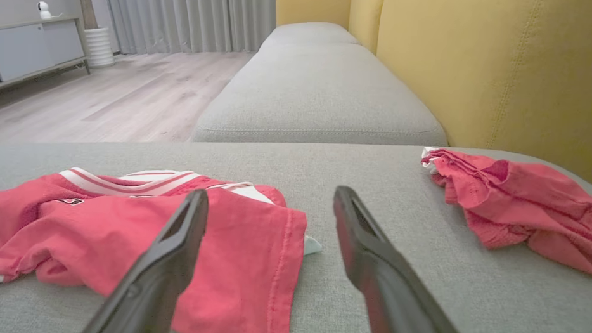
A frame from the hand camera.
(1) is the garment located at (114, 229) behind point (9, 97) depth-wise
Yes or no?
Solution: no
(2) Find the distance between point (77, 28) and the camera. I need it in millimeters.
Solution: 2555 millimeters
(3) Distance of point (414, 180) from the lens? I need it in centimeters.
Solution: 38.5 centimeters
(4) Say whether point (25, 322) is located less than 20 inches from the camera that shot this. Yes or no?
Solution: yes
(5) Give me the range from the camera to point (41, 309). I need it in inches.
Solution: 8.5 inches
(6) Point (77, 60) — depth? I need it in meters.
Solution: 2.580 meters
